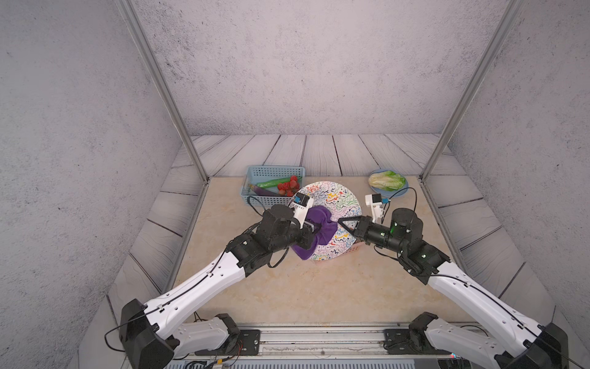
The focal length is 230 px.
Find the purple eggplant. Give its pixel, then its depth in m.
(260, 190), 1.161 m
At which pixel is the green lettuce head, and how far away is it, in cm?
(390, 180), 113.1 cm
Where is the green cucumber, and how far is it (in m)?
(292, 179), 1.169 m
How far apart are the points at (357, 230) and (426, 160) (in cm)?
79.9
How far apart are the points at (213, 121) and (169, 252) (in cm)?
58.4
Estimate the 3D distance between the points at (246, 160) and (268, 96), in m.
0.37
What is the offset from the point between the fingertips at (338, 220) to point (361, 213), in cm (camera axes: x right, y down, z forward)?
6.6, -2.4, -1.6
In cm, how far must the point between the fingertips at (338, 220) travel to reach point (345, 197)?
8.1
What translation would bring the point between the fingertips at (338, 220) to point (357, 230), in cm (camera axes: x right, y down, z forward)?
3.9, 1.7, -8.2
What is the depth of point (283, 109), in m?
0.99
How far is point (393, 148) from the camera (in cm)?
114.5
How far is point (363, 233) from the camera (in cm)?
61.4
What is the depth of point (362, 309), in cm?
81.7
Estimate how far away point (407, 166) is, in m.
1.24
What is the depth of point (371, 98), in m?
0.95
